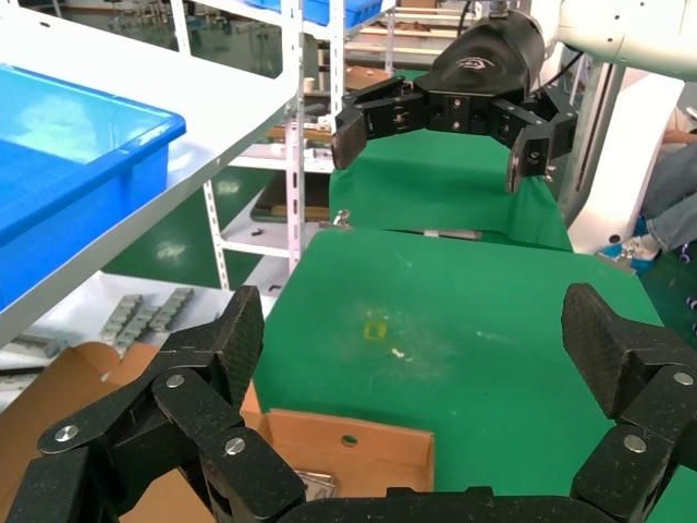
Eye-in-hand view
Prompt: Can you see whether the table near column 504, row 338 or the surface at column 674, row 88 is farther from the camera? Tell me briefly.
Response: Probably the surface at column 674, row 88.

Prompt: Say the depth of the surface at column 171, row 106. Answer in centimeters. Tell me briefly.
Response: 57.3cm, roughly.

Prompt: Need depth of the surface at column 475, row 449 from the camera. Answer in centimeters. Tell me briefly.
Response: It's roughly 51.9cm from the lens.

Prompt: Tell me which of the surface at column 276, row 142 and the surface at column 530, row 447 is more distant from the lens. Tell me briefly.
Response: Looks like the surface at column 276, row 142.

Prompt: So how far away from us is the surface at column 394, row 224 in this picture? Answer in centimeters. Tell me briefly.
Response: Around 132.2cm.

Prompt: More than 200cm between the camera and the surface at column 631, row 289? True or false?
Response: false

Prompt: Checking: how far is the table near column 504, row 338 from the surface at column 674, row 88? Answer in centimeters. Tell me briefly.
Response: About 131.7cm.

